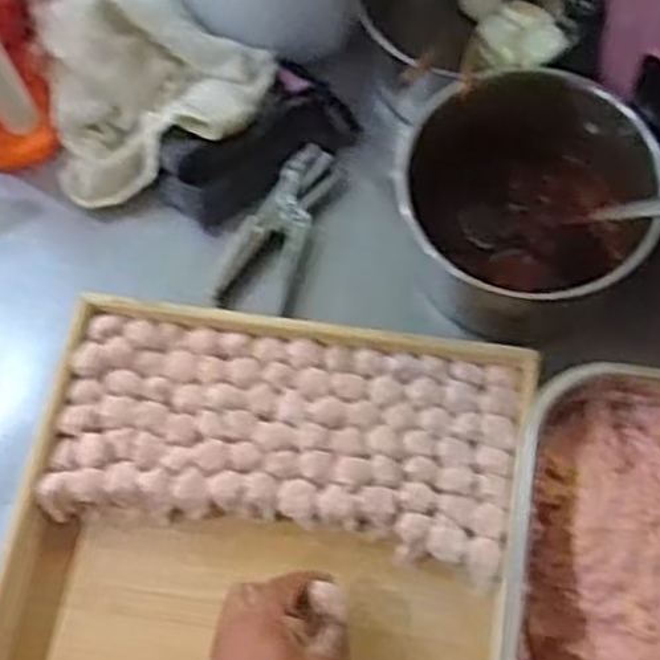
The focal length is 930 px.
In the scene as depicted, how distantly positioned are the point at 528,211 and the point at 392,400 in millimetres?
205

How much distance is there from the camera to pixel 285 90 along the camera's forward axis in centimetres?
78.6

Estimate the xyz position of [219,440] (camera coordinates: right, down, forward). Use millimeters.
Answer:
(-78, 80, 672)

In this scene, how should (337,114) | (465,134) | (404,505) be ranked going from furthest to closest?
(337,114)
(465,134)
(404,505)

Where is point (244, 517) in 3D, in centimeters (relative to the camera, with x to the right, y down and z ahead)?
(-6.1, 13.8, 68.3)

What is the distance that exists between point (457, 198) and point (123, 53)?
295 millimetres

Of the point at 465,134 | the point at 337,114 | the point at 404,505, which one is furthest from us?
the point at 337,114

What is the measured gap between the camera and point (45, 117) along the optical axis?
0.803 m

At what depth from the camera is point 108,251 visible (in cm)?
80.8

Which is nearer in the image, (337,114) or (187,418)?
(187,418)

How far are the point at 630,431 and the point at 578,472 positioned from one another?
1.90 inches

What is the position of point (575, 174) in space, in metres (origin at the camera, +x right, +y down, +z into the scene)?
(0.204, -0.128, 0.755)

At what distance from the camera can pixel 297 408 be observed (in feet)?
2.231

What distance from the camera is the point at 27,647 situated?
65.3 cm

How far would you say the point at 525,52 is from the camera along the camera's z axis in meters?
0.800

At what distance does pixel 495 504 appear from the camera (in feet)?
2.089

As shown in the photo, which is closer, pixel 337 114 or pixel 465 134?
pixel 465 134

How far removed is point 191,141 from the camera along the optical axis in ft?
2.476

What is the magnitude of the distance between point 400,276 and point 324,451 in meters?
0.180

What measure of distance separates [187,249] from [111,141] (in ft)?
0.373

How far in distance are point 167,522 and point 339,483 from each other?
0.132 meters

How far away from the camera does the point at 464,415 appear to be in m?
0.673
